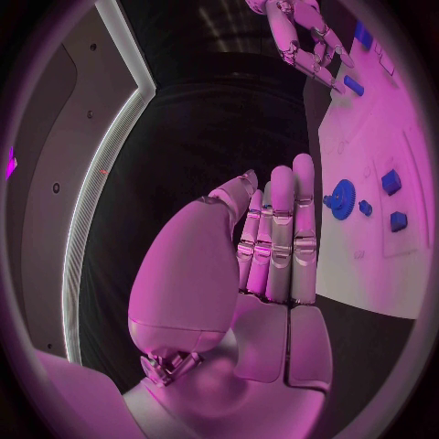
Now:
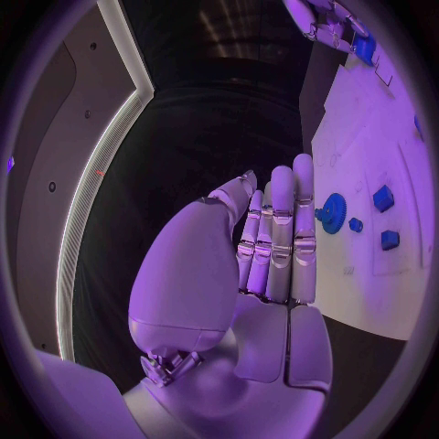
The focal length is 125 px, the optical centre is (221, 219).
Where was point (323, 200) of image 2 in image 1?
[332, 187]
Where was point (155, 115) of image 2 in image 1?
[158, 113]
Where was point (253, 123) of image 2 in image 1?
[257, 116]
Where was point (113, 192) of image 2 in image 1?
[118, 190]
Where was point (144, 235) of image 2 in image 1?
[150, 231]
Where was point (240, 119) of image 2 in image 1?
[243, 113]
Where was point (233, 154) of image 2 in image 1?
[238, 148]
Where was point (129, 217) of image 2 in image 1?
[134, 214]
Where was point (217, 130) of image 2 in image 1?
[220, 124]
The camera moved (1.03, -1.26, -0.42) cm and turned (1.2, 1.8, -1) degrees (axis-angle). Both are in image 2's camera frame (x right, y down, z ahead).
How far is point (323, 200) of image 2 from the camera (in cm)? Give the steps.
In image 1: (332, 187)
Lens distortion: too large to triangulate
Estimated depth ≈ 19.9 cm
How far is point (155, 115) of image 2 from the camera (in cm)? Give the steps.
In image 1: (158, 113)
Lens distortion: too large to triangulate
Estimated depth ≈ 104.7 cm
